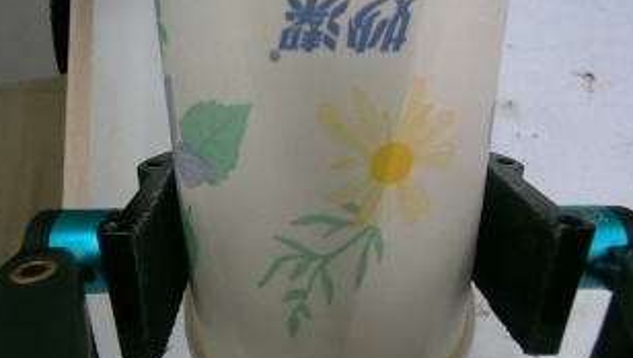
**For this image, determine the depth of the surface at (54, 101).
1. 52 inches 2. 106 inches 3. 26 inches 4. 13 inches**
4. 13 inches

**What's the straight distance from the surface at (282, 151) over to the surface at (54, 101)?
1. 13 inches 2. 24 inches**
1. 13 inches

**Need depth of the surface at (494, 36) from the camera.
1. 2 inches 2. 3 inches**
2. 3 inches

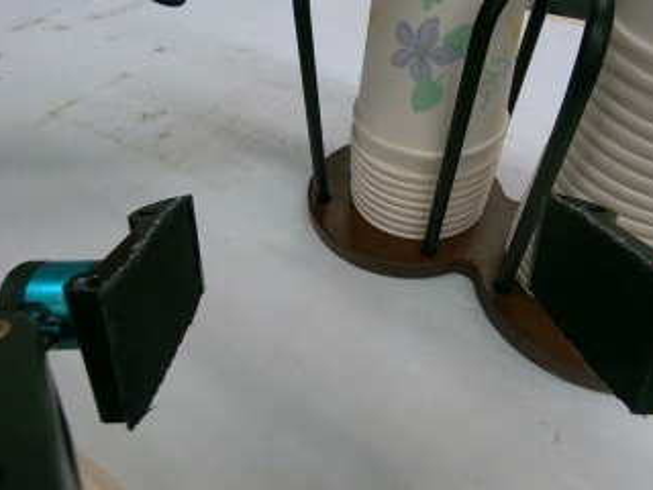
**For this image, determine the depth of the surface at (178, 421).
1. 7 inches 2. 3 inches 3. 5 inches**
1. 7 inches

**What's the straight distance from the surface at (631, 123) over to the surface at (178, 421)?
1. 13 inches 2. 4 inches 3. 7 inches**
3. 7 inches

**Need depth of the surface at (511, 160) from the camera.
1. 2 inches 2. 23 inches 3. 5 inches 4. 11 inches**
4. 11 inches

